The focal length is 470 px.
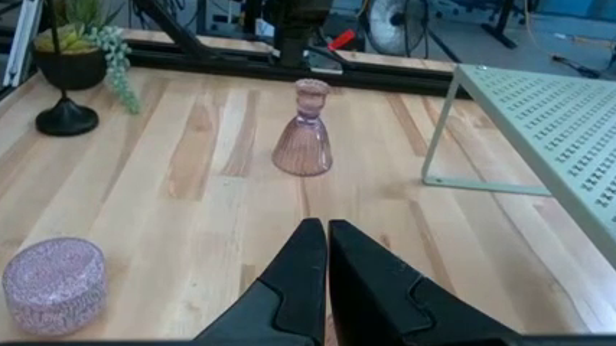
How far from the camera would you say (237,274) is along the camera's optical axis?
374 mm

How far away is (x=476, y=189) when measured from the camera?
53.1 centimetres

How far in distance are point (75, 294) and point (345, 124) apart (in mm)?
412

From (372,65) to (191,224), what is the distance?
487 millimetres

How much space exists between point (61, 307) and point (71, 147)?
25.9cm

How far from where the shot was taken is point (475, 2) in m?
3.912

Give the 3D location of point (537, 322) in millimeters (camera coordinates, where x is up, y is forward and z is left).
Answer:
(-117, 374, -180)

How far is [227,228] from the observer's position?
0.418 m

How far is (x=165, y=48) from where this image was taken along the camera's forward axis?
2.418 feet

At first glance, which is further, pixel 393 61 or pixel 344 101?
pixel 393 61

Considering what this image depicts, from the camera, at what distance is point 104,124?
21.37 inches

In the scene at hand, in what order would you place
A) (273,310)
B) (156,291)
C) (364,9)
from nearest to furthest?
(273,310) < (156,291) < (364,9)

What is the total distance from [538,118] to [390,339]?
0.360 meters

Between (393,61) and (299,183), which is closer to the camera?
(299,183)

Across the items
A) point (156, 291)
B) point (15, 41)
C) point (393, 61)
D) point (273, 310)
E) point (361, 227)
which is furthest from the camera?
point (393, 61)

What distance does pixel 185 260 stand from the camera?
379 mm

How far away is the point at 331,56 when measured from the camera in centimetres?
77.5

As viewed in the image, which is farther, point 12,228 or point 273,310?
point 12,228

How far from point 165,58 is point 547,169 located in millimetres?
574

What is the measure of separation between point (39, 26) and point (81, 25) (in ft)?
0.298

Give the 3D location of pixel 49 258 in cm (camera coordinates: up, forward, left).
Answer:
(-5.7, 30.5, 17.1)

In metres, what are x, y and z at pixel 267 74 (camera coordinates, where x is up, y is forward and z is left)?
(0.152, 0.718, 0.062)

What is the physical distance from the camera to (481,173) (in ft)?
1.842
